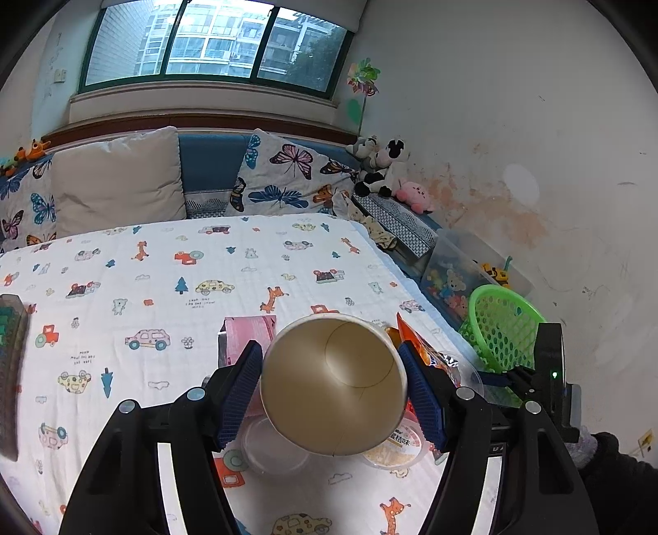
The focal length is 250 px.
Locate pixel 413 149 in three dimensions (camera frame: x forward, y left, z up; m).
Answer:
(1.237, -0.482, 0.739)

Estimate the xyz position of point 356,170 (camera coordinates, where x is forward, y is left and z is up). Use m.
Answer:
(1.284, -0.155, 0.593)

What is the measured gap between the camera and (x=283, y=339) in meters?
0.115

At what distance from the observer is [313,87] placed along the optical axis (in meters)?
1.626

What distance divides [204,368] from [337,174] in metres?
1.161

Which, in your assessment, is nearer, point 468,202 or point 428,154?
point 468,202

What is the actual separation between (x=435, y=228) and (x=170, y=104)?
174.7 centimetres

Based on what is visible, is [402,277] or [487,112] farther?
[487,112]

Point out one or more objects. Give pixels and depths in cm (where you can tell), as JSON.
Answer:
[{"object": "white paper cup", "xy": [334, 385], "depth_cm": 11.4}, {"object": "pink packet", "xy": [247, 333]}, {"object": "snack cup", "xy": [401, 447]}, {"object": "clear lid", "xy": [272, 449]}, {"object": "toy bin", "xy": [457, 272], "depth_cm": 86.0}]

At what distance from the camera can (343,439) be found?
3.93 inches

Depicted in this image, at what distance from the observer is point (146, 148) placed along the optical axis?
0.675 meters

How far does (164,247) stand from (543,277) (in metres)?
1.227

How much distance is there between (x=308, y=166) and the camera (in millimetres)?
1089

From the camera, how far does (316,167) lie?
111.5cm

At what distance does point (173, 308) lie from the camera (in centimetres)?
25.8

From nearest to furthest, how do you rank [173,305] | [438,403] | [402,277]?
[438,403] → [173,305] → [402,277]

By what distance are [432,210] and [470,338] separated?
102.2 centimetres

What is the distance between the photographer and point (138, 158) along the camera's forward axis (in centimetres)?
66.6
